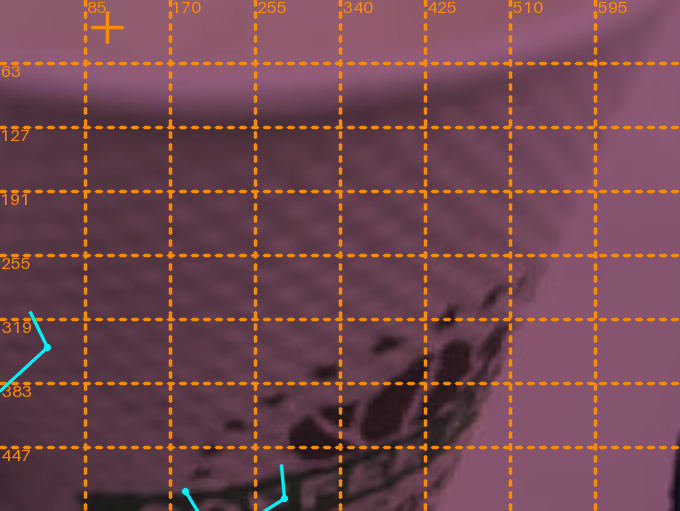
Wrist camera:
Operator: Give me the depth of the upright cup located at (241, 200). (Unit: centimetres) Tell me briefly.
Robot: Its depth is about 8.2 cm.
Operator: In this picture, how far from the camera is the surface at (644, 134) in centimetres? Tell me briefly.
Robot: Roughly 27.8 cm from the viewpoint.
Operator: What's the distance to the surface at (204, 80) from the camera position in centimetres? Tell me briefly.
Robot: Somewhere near 7.4 cm.
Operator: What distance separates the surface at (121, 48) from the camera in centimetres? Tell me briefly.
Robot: 15.7 cm.
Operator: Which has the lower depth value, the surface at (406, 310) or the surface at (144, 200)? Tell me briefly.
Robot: Looks like the surface at (144, 200).
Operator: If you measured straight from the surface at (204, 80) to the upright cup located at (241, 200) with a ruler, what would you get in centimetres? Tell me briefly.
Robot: About 1.1 cm.
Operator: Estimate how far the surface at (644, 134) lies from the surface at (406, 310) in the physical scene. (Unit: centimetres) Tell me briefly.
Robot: About 19.0 cm, straight-line.
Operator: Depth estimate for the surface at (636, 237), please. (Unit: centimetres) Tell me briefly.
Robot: 25.1 cm, roughly.
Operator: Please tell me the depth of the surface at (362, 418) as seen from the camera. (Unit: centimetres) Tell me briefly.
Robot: It's 11.4 cm away.
